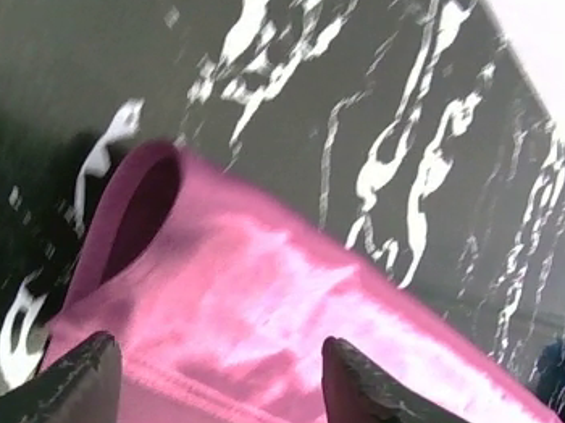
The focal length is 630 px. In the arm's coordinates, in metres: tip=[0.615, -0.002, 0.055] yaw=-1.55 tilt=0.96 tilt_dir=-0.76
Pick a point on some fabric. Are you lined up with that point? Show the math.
Fabric: pixel (218, 291)
Spot straight below the gripper: (148, 321)
Error right in the image ≈ 0.023 m
Error up in the image ≈ 0.004 m
Image right, in the arm's axes = (cos(yaw), sin(yaw)) = (cos(-1.55), sin(-1.55)) = (0.021, -1.000)
Image up, in the arm's axes = (-sin(yaw), cos(yaw)) = (1.000, 0.021)
Move = error right × image right + error up × image up = 0.023 × (0.021, -1.000) + 0.004 × (1.000, 0.021) = (0.004, -0.023) m
New position = tip + move = (0.615, -0.002) + (0.004, -0.023) = (0.619, -0.025) m
Distance to move = √(0.004² + (-0.023)²) = 0.023 m
Lined up (within 0.02 m)? 0.023 ≥ 0.02, so no
